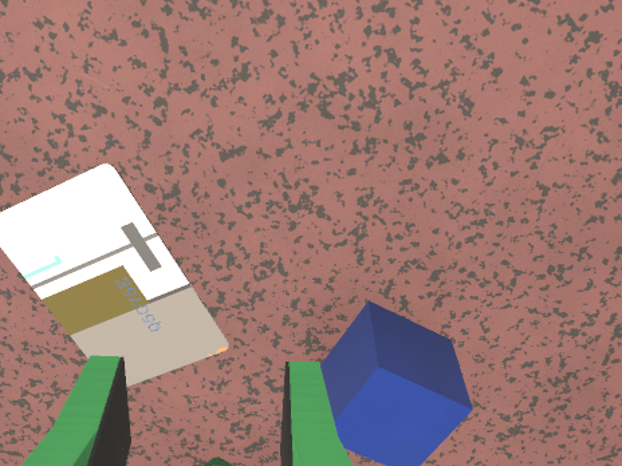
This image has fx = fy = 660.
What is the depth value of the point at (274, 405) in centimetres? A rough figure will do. Around 27 cm
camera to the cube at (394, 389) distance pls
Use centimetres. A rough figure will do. Around 22 cm
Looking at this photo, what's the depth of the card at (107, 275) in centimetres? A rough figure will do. Around 24 cm
